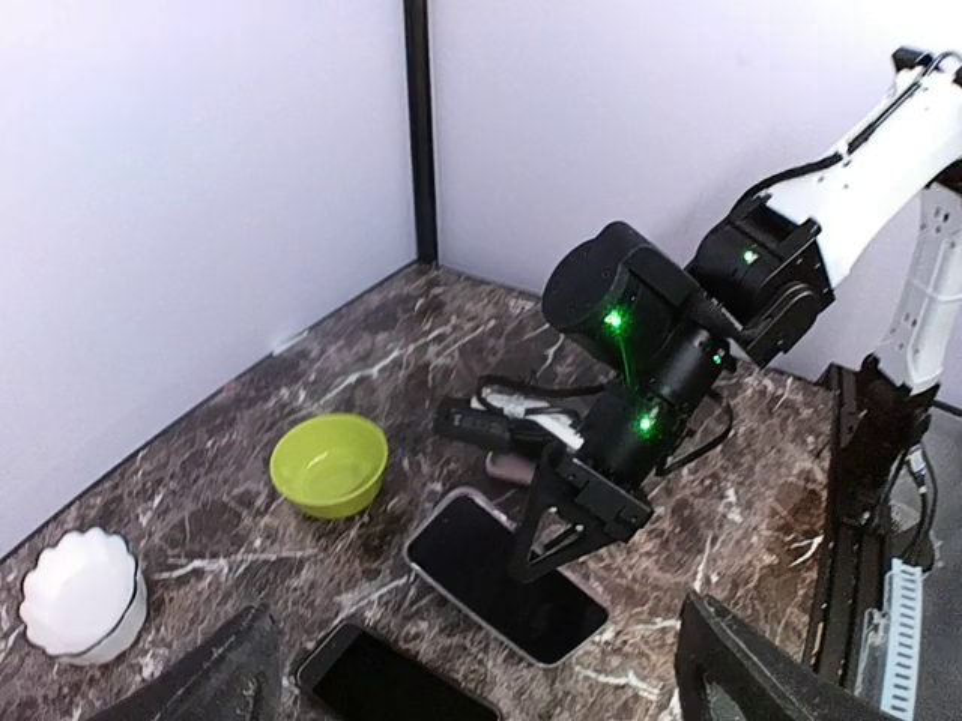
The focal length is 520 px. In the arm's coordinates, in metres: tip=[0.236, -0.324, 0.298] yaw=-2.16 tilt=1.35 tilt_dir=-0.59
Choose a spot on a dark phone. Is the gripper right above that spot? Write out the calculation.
Dark phone: at (546, 616)
Where the gripper would land: below the picture
Gap right in the picture ≈ 0.047 m
Gap up in the picture ≈ 0.120 m
Picture right, in the arm's axes = (cos(yaw), sin(yaw)) = (cos(-2.16), sin(-2.16)) = (-0.556, -0.831)
Picture up, in the arm's axes = (-sin(yaw), cos(yaw)) = (0.831, -0.556)
Move = gap right * picture right + gap up * picture up = 0.047 * (-0.556, -0.831) + 0.120 * (0.831, -0.556) = (0.074, -0.106) m
Goal = tip + move = (0.236, -0.324) + (0.074, -0.106) = (0.310, -0.430) m
Length of the move = sqrt(0.074^2 + (-0.106)^2) = 0.129 m
Lined up (within 0.02 m)? 0.129 >= 0.02, so no
